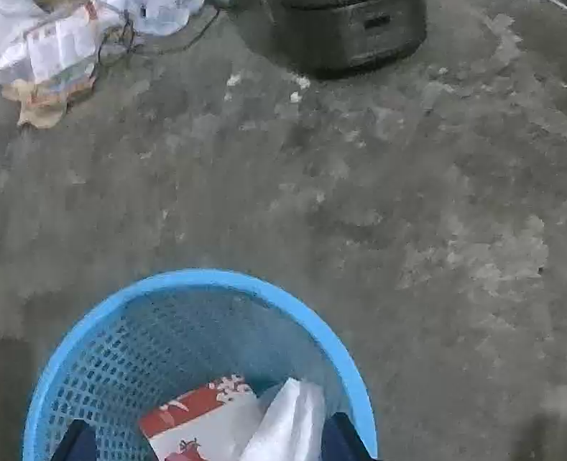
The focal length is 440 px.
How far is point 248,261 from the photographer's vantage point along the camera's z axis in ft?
1.766

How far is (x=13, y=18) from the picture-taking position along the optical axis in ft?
2.987

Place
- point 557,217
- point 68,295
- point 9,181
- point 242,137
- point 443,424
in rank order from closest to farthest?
point 443,424
point 557,217
point 68,295
point 242,137
point 9,181

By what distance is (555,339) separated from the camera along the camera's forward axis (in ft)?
1.347

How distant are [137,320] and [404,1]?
1.763 ft

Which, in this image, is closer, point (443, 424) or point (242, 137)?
point (443, 424)

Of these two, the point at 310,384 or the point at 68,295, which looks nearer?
the point at 310,384

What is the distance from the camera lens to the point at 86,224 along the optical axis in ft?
2.091

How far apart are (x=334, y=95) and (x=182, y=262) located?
0.333 metres

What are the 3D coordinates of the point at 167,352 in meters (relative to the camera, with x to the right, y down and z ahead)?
(-0.098, 0.102, 0.356)

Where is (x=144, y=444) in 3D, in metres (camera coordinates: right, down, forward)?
(-0.128, 0.200, 0.366)

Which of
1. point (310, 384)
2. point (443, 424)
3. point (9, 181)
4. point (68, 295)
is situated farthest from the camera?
point (9, 181)

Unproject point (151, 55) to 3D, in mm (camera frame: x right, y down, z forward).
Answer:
(-248, -364, 825)

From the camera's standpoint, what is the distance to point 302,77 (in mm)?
682

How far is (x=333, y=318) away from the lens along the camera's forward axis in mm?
479

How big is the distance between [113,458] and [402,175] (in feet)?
1.507

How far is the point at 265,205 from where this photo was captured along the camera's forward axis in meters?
0.574

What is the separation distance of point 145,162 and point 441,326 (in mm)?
487

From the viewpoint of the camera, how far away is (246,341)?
0.360 metres

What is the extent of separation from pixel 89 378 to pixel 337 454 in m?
0.277

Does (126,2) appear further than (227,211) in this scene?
Yes

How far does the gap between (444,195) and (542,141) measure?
7.37 inches

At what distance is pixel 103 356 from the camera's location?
31.2 centimetres
